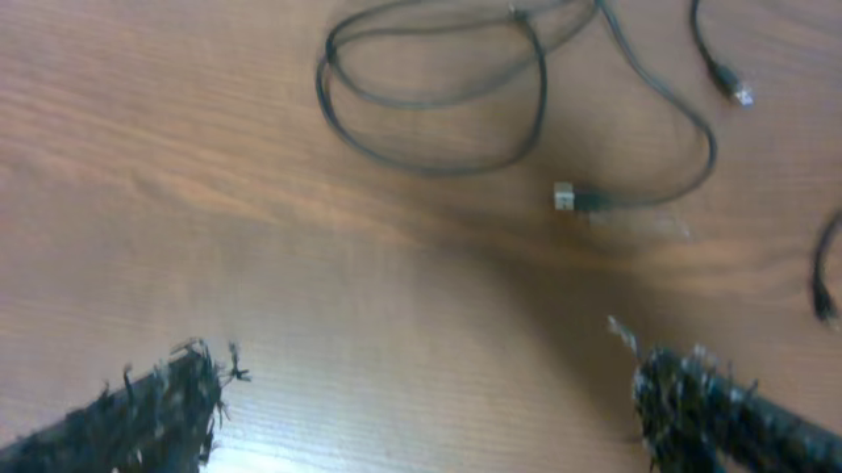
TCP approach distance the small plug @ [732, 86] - 28.4 centimetres
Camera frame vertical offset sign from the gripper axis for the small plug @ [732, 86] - up
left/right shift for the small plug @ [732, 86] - right 24.8 centimetres
